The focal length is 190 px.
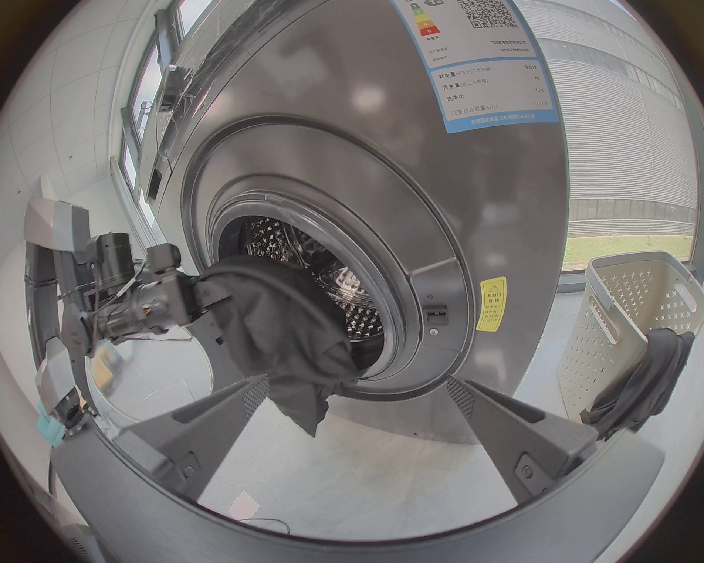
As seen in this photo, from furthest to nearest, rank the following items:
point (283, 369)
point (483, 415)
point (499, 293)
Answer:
point (283, 369) → point (499, 293) → point (483, 415)

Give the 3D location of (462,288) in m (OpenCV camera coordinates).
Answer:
(0.083, 0.006, 0.132)

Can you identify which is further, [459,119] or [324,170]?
[324,170]

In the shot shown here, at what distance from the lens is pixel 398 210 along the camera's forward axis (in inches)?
4.80

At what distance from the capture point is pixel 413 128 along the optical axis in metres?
0.085

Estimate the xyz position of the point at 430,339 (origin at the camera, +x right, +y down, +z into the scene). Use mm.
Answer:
(80, 59, 182)

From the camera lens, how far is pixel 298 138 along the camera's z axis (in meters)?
0.114

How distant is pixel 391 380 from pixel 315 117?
31.4 cm

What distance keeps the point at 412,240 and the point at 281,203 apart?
11.4 centimetres

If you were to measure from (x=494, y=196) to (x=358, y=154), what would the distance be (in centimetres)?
8.5

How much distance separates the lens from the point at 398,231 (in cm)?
13.3

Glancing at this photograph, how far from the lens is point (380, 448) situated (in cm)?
41.4

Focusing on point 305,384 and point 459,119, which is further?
point 305,384

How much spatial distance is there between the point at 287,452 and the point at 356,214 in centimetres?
70.5

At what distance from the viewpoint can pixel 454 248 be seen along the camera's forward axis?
118mm

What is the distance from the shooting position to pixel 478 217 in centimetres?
9.9

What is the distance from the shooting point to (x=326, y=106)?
0.093m

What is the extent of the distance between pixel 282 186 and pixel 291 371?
0.684 ft

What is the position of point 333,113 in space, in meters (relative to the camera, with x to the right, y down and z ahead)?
(-0.011, -0.103, 0.094)

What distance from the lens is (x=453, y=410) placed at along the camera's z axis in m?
0.246

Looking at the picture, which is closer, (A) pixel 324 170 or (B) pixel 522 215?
(B) pixel 522 215

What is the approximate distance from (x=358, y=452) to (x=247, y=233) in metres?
0.598

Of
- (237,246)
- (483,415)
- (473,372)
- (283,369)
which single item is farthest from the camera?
(237,246)
